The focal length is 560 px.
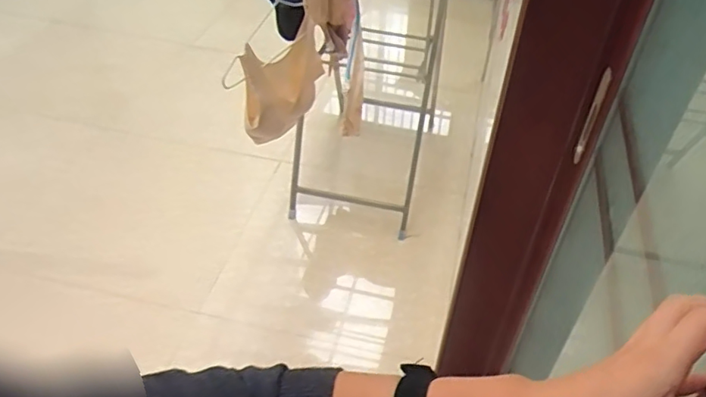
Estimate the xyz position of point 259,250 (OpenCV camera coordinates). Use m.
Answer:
(-0.345, 0.192, 2.084)

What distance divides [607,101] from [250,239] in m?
1.52

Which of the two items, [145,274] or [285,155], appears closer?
[145,274]

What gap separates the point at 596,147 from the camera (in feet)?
2.61

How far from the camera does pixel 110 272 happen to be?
1960mm

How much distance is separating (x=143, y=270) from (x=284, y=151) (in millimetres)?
705

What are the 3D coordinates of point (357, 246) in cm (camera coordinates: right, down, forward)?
(1.8, 17.6, 204.9)

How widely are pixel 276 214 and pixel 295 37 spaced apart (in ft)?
2.80

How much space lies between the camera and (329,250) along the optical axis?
207.8 centimetres

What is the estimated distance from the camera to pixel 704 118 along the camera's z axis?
7.221 feet

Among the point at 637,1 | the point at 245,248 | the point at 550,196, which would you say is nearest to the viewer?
the point at 637,1

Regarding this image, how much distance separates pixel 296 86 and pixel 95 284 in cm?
107.6

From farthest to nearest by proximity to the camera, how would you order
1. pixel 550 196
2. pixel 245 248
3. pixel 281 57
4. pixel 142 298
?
pixel 245 248, pixel 142 298, pixel 281 57, pixel 550 196

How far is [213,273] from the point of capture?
1948mm

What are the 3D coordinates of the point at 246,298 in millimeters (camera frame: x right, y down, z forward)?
(-350, 328, 1860)

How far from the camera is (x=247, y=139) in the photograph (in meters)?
2.31

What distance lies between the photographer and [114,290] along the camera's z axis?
1.89 m

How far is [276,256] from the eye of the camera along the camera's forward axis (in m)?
2.08

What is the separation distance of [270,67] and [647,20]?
2.777 feet

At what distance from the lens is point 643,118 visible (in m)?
0.69

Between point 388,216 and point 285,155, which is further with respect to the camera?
point 285,155

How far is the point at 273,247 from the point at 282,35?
926 mm
